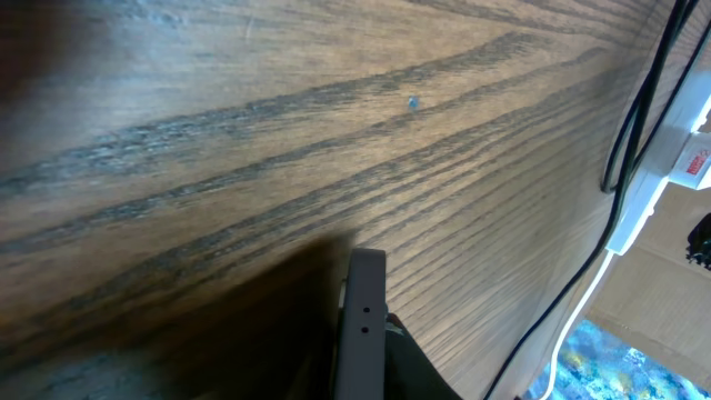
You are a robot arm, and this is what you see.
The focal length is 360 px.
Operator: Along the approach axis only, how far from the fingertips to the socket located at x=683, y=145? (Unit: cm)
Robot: 26.6cm
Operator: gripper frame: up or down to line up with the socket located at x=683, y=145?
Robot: down
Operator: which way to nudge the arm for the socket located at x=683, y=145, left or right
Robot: right
